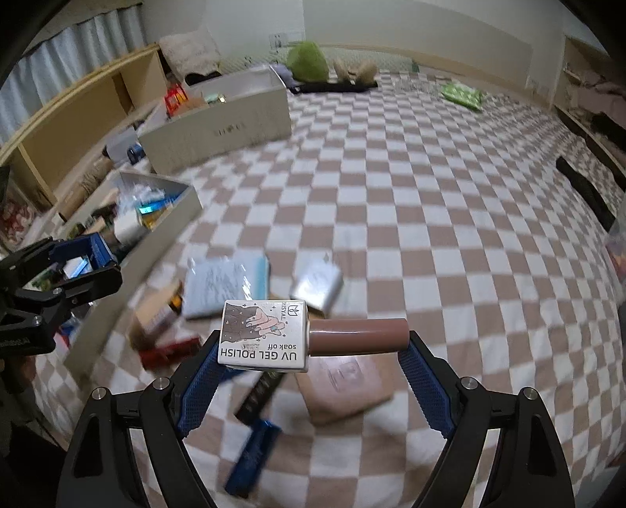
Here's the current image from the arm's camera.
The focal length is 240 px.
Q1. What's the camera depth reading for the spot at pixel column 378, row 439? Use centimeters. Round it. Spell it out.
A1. fifteen centimetres

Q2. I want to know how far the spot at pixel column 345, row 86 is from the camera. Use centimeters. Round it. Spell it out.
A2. fifty-eight centimetres

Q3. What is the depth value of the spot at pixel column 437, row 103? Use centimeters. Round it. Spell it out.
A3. fifty-four centimetres

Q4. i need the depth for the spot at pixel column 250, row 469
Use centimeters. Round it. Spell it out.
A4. thirteen centimetres

